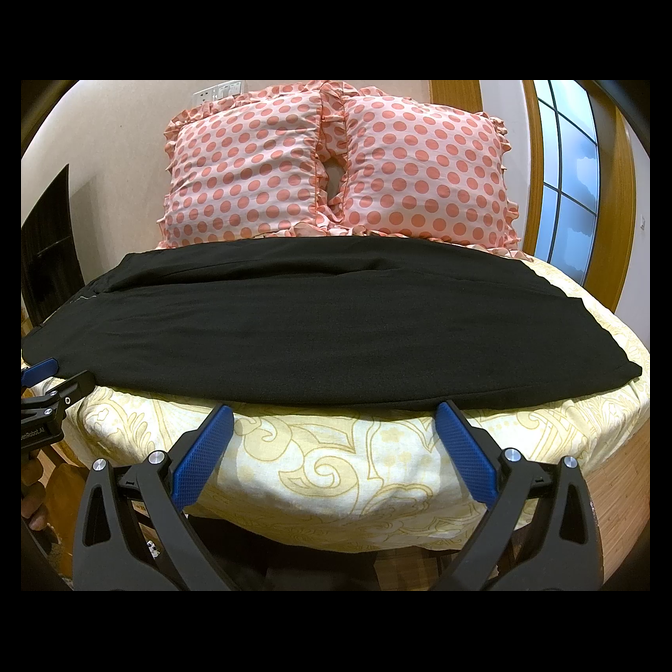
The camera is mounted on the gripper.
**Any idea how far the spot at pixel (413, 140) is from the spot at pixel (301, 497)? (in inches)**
21.5

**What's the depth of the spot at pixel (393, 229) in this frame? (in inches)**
17.0

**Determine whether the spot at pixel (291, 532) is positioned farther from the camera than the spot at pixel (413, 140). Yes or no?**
No

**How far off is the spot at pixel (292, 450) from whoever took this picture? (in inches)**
3.9

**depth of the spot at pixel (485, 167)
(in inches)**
13.4

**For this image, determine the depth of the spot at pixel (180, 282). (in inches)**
10.2

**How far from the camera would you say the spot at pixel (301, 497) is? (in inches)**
3.4

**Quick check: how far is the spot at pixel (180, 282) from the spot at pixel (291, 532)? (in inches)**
11.6

